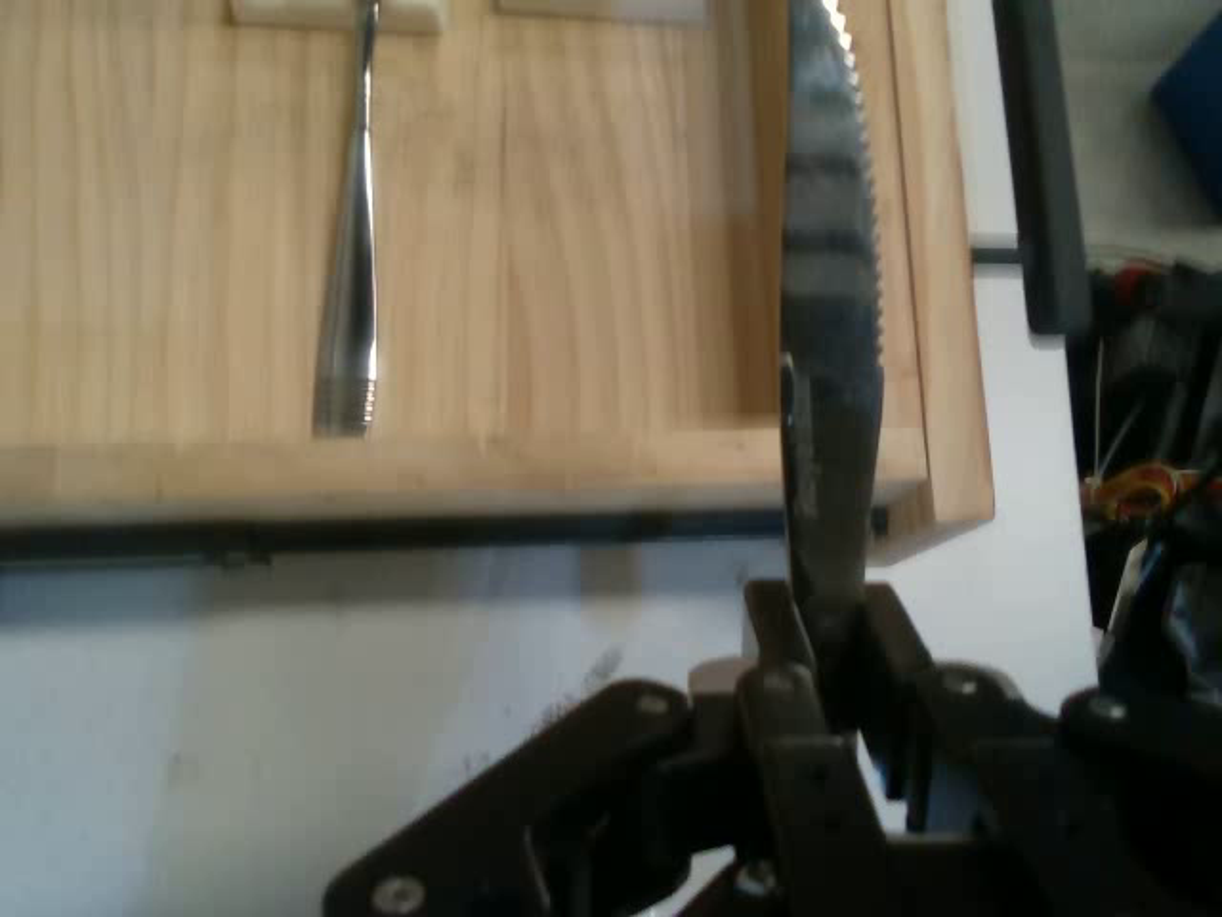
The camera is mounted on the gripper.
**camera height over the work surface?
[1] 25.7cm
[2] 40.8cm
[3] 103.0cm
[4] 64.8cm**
2

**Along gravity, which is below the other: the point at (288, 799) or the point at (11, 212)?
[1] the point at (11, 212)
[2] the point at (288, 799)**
2

